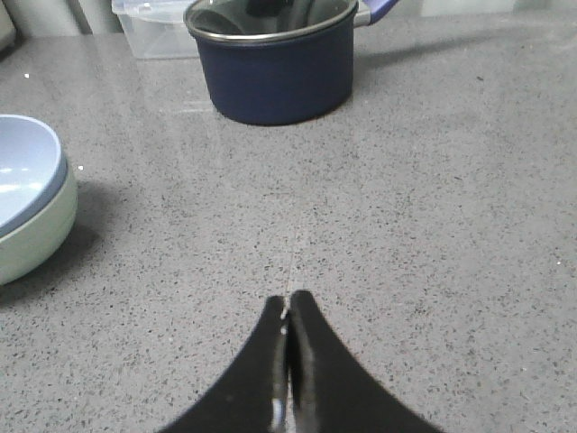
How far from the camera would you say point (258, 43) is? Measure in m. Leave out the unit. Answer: 0.383
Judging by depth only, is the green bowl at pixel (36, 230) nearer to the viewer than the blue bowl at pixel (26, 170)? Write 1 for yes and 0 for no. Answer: 1
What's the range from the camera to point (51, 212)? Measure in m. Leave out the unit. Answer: 0.296
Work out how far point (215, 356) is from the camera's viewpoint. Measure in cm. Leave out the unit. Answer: 26.1
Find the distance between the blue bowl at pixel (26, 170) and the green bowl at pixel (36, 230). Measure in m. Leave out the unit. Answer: 0.101
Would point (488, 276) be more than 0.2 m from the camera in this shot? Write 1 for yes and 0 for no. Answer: 1
